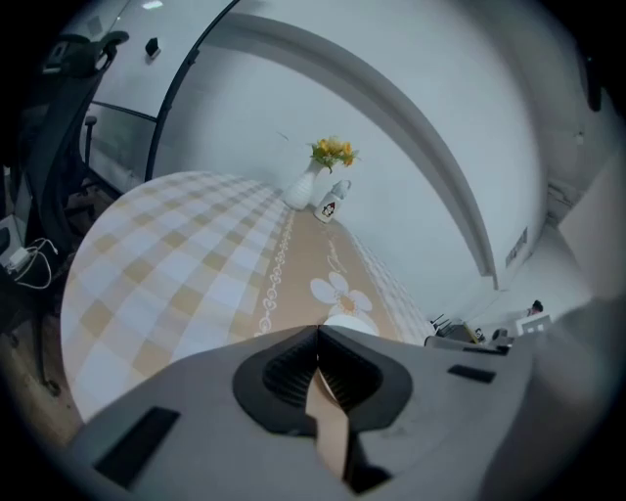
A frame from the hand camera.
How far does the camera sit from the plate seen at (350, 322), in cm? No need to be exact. ~24 centimetres
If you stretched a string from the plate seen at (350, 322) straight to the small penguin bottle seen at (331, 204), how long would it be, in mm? ~477 millimetres
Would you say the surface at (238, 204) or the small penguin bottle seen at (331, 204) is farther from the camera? the small penguin bottle seen at (331, 204)
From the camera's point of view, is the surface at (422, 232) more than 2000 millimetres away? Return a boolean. false
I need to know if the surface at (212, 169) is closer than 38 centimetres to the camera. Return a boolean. false
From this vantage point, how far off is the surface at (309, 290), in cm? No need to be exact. ~25 centimetres
